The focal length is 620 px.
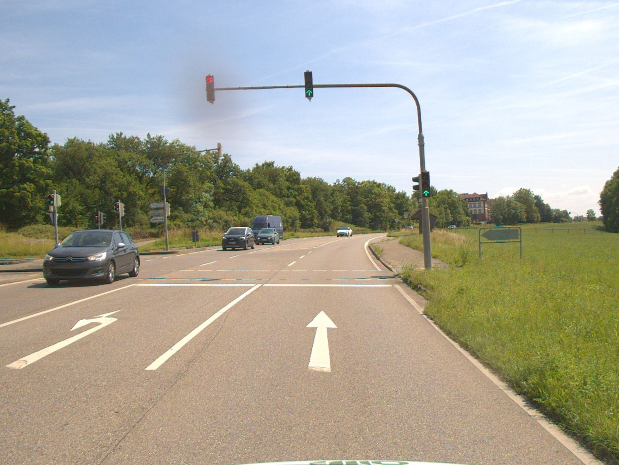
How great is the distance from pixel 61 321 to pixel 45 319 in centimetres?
33

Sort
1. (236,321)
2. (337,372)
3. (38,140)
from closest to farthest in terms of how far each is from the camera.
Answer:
(337,372) < (236,321) < (38,140)

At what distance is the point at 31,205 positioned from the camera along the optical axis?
59986 mm

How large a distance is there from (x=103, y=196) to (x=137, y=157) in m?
8.31

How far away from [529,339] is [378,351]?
184 cm

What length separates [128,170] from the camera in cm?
7439

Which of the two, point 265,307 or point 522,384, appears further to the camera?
point 265,307

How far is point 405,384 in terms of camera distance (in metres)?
6.26

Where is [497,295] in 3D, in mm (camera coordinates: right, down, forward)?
(3357, 1079, 11068)

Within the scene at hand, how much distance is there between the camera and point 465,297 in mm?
11146

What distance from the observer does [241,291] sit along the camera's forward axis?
14989 mm

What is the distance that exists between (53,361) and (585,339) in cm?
614

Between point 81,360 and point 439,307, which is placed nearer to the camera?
point 81,360

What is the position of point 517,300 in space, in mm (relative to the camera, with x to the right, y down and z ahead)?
(3353, 1048, 9988)

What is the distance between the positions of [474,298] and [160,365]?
6118 mm

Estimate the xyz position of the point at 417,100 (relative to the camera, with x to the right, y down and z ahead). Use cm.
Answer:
(361, -419, 2074)

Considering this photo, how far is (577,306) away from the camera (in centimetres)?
918

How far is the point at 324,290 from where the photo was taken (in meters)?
15.2

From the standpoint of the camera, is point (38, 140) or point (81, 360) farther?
point (38, 140)

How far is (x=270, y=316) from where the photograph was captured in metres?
10.9

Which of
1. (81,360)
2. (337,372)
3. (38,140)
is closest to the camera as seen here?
(337,372)

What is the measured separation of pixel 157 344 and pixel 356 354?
2629 millimetres

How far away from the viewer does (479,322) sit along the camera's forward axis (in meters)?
8.83
